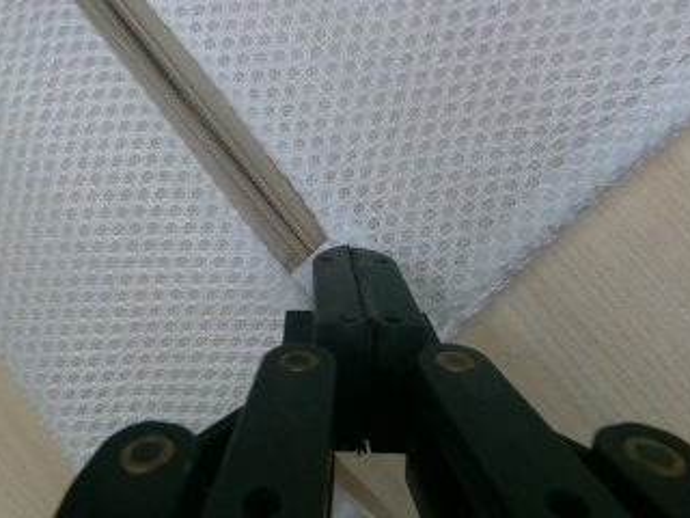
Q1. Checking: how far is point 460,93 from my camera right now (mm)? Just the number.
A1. 112

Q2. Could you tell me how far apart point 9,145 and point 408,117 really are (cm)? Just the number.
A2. 10.3

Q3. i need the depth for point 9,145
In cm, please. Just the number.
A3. 11.6

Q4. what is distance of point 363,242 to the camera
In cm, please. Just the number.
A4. 10.9

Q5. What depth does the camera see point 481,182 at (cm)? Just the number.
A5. 11.1

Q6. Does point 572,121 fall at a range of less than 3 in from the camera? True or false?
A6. false

